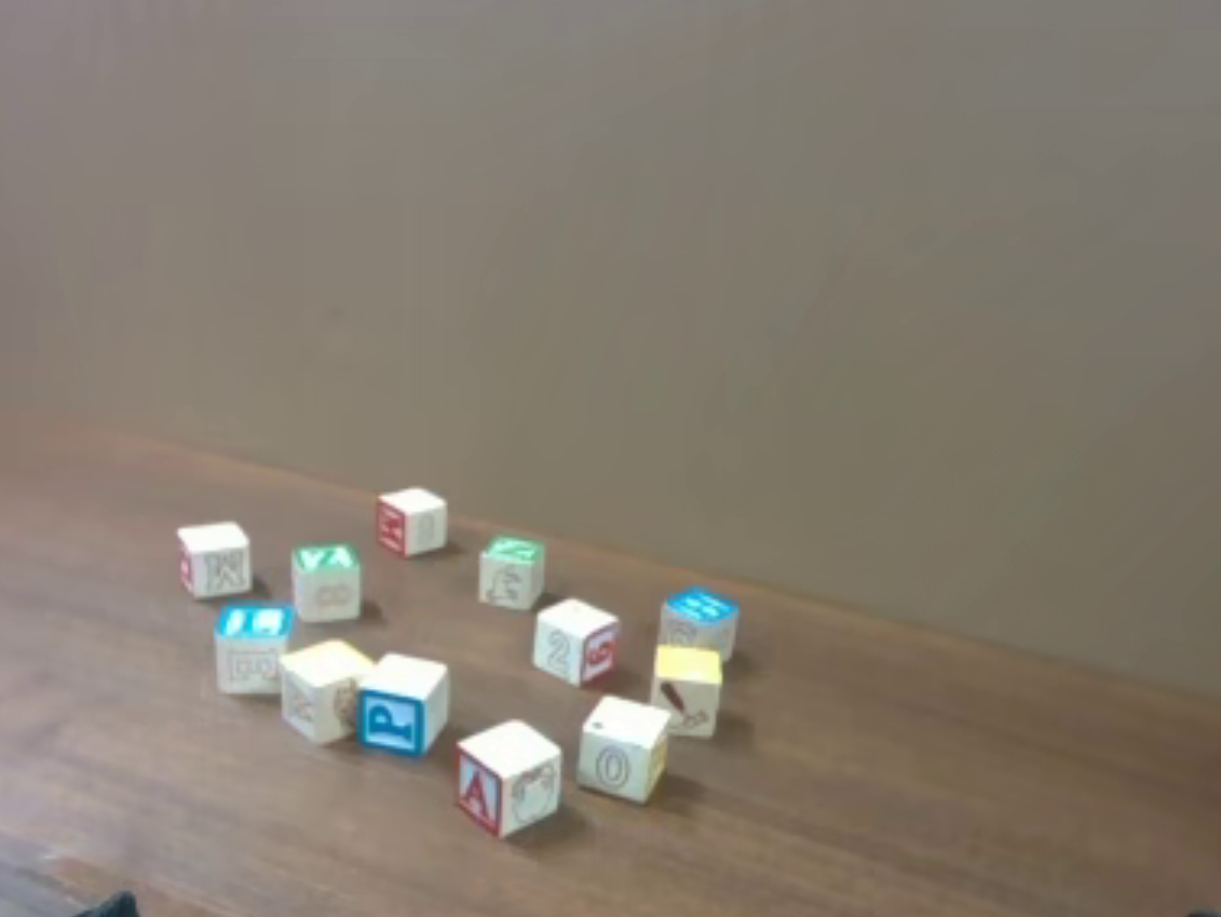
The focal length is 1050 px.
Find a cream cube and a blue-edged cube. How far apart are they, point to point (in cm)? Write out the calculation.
Cream cube: pixel (620, 763), depth ≈ 42.6 cm
Blue-edged cube: pixel (403, 691), depth ≈ 43.5 cm
Offset in the image plane ≈ 9.4 cm
Depth offset = 43.5 − 42.6 = 0.9 cm
Distance = √(offset in the image plane² + depth offset²) = √(9.4² + 0.9²) = 9.4 cm
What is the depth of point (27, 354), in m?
0.79
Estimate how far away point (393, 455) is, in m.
0.71
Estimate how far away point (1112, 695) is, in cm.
56.8
